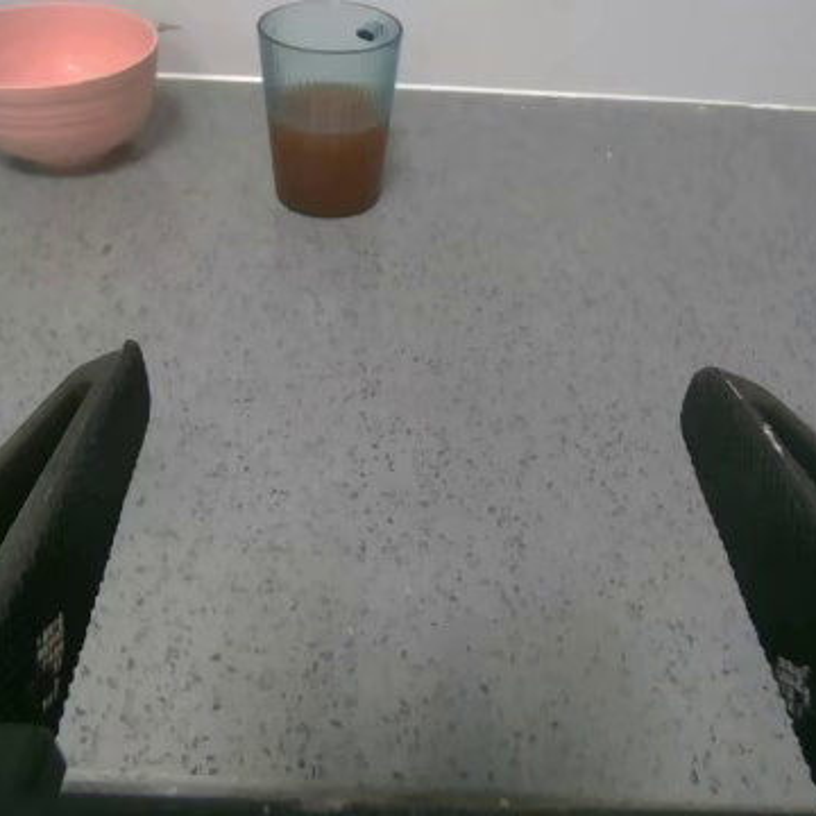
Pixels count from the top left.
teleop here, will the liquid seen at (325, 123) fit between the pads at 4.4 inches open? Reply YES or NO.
YES
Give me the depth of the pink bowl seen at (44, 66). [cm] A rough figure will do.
53 centimeters
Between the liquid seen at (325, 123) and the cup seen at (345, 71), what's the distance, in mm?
31 millimeters
